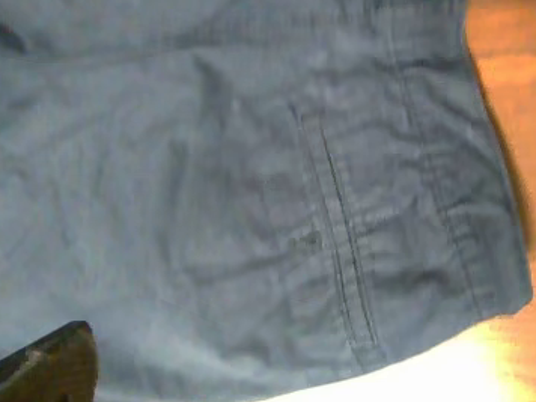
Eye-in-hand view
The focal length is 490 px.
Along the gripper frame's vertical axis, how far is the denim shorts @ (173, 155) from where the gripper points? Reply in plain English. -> In the tool frame, the vertical correction needed to align with the denim shorts @ (173, 155) is 44 mm down.
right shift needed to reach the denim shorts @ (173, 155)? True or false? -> False
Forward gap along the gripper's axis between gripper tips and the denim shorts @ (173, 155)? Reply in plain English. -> For the fingertips to be even with the denim shorts @ (173, 155), the arm must advance 221 mm.
